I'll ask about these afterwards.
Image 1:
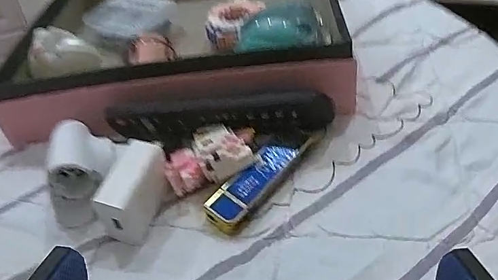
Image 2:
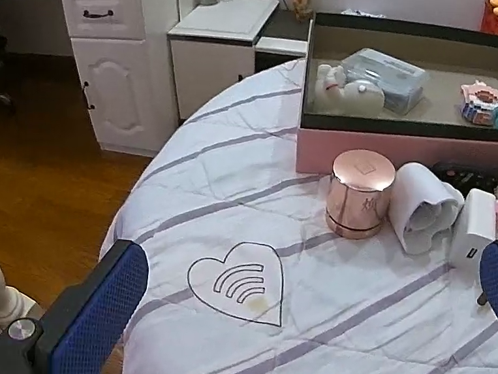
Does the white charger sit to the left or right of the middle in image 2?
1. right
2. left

1.

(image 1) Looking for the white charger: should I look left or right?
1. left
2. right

1.

